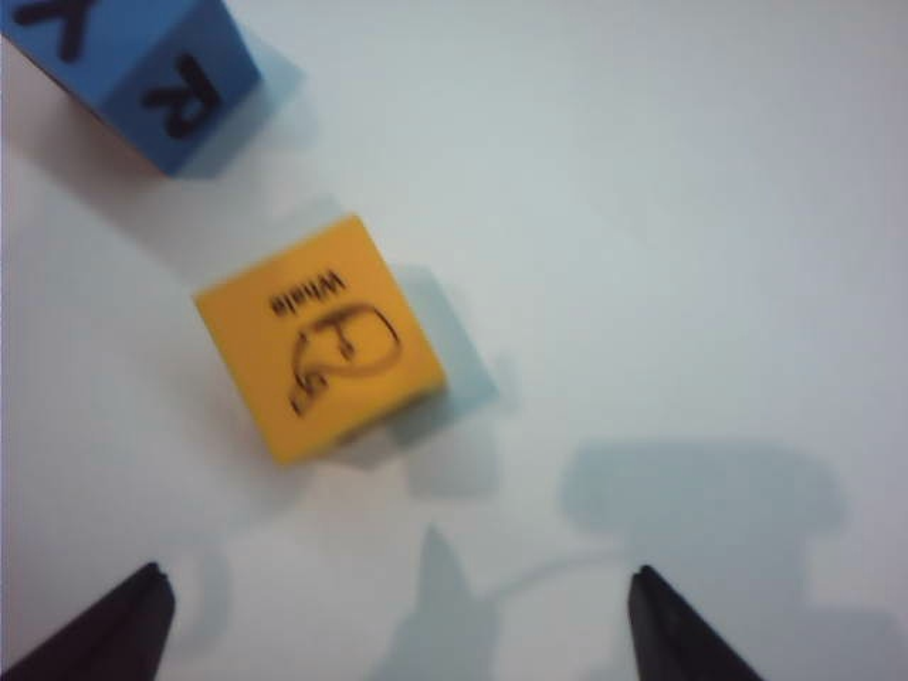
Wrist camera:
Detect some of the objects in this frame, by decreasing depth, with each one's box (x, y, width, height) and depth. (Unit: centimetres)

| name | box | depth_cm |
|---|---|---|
| blue cube block | [1, 0, 259, 173] | 19.3 |
| orange cube block | [196, 216, 249, 247] | 17.0 |

